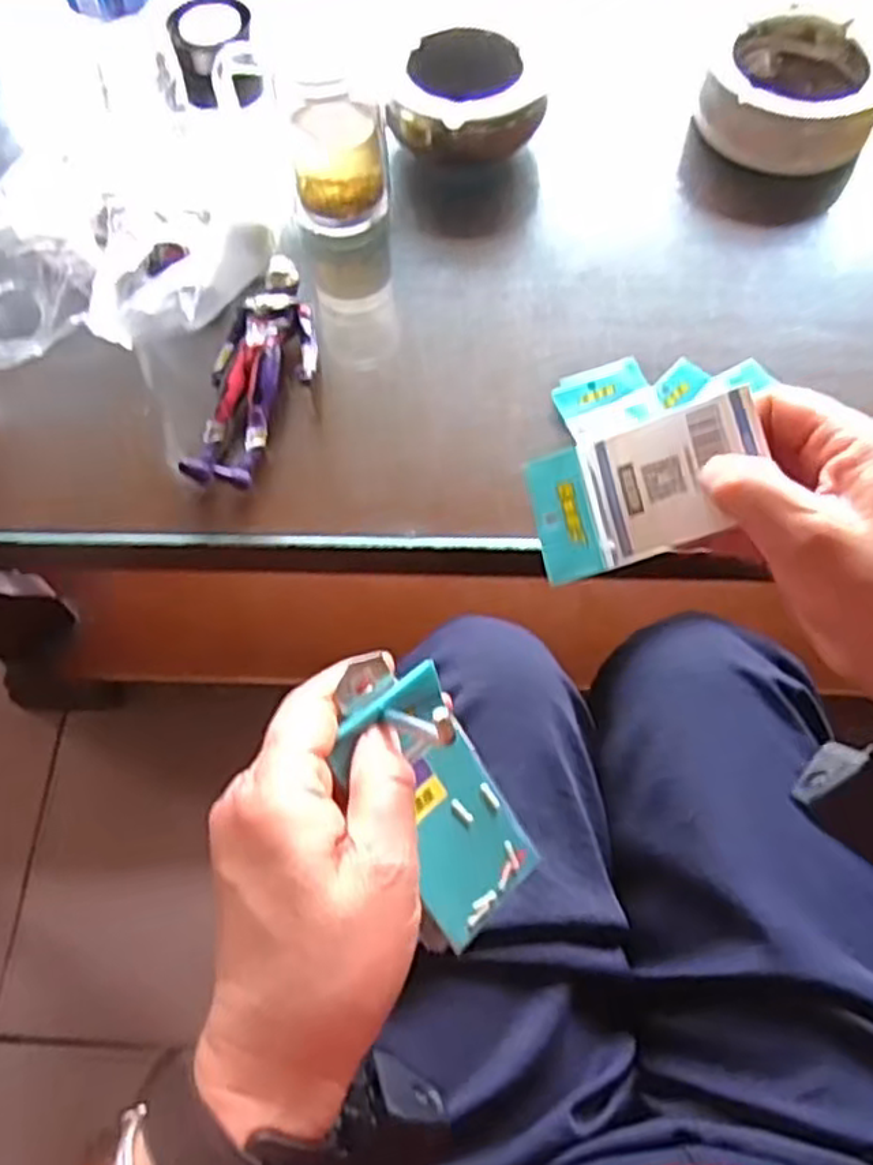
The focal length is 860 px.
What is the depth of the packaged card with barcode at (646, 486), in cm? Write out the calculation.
Opposite edges: (535, 525), (768, 450)
Actual size ≈ 9.9 cm
Apparent size = sqrt((768 - 535)^2 + (525 - 450)^2) = 245 px
Depth = focal length * actual size / apparent size = 860 * 9.9 / 245 = 34.8 cm
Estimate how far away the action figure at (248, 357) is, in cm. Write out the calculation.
Opposite edges: (293, 263), (198, 485)
Actual size ≈ 16.4 cm
Apparent size = sqrt((293 - 198)^2 + (485 - 263)^2) = 241 px
Depth = focal length * actual size / apparent size = 860 * 16.4 / 241 = 58.5 cm
